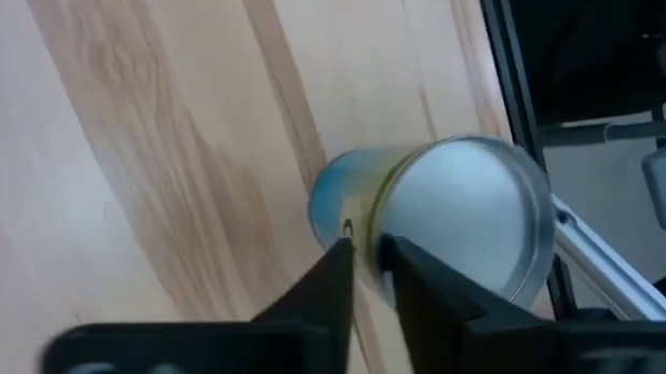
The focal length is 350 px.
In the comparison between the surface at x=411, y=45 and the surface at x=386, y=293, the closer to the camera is the surface at x=386, y=293.
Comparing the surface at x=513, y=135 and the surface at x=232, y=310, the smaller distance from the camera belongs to the surface at x=232, y=310.
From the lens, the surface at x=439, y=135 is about 20 centimeters away.
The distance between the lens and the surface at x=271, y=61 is 18 centimeters.
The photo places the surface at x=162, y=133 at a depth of 17 centimeters.
